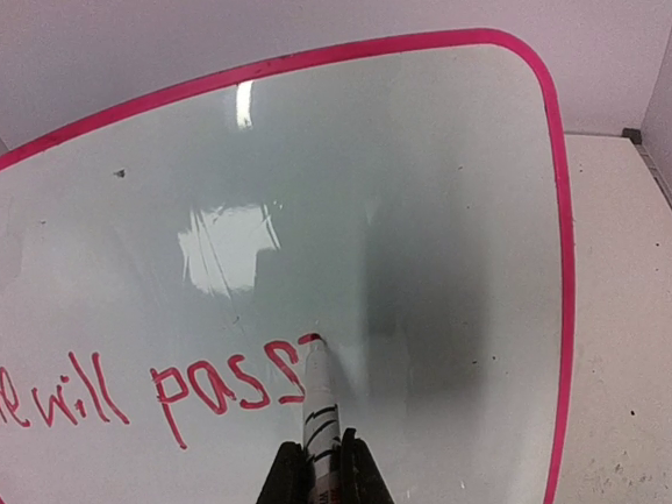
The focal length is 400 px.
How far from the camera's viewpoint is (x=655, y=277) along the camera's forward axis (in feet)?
1.011

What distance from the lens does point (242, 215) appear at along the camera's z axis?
133mm

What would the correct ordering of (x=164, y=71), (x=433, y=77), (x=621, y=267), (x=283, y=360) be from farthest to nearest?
(x=164, y=71) → (x=621, y=267) → (x=283, y=360) → (x=433, y=77)

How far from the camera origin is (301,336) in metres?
0.143

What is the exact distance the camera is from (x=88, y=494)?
0.161 metres

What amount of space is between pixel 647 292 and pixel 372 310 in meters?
0.324

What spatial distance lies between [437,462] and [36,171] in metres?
0.209

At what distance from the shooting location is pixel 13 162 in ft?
0.410

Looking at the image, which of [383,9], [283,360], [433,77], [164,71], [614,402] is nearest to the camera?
[433,77]

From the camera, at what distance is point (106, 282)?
13.7 cm

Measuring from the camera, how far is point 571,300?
0.465 feet

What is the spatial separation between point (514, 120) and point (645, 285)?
30.4 centimetres

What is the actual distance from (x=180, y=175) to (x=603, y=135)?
0.598 m

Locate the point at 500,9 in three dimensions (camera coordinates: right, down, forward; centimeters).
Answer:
(19.6, -28.4, 38.7)

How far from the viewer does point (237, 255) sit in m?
0.136

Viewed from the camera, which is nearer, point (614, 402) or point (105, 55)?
point (614, 402)

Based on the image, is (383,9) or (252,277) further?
(383,9)

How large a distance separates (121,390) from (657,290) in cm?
42.8

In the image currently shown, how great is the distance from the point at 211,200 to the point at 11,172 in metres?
0.093

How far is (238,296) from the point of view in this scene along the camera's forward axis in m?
0.140

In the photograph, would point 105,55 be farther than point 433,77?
Yes

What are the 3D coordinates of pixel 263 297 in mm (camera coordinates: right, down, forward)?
(-26, 16, 140)

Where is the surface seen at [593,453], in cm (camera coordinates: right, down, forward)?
(19.2, 14.7, 22.9)
